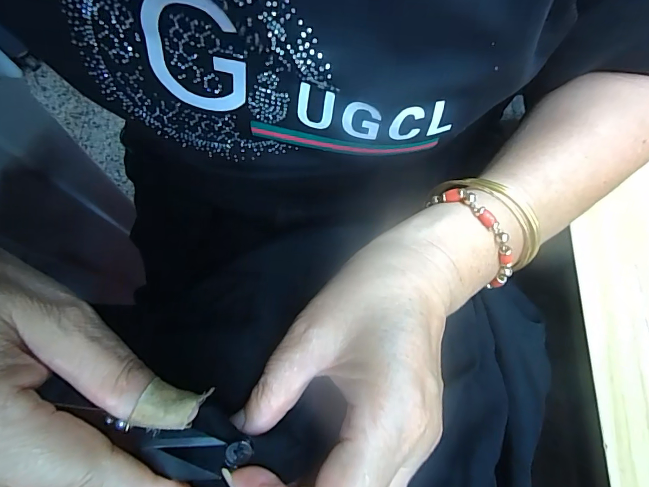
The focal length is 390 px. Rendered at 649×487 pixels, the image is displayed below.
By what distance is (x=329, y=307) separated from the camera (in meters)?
0.160

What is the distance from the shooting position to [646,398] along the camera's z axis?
0.247 meters

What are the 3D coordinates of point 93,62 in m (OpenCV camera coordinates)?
(-0.111, -0.087, 0.188)

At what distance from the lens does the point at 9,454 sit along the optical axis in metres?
0.112

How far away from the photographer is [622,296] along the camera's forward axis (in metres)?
0.266

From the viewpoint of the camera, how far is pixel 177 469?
146 mm

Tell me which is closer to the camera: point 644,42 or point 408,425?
point 408,425

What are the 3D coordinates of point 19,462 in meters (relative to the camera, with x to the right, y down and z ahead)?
(-0.089, 0.064, 0.113)

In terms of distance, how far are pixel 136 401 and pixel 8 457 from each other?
3.7 cm

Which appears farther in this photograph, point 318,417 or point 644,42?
point 644,42

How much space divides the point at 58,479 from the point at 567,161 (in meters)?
0.252

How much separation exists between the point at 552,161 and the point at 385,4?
0.119 m

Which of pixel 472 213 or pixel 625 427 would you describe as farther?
pixel 625 427

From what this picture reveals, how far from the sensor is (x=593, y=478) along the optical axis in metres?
0.246

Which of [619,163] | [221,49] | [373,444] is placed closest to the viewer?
[373,444]

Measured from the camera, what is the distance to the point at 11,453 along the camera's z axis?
112 millimetres

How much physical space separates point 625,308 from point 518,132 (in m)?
0.143

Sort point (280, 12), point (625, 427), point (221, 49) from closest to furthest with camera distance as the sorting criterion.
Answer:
point (280, 12), point (221, 49), point (625, 427)

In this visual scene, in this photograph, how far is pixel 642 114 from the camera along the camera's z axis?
20.8cm

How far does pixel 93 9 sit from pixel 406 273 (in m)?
0.176

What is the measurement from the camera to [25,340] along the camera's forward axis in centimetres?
13.1

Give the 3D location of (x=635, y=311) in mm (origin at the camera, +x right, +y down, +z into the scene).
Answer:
(210, 46, 263)

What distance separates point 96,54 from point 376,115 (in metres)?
0.136
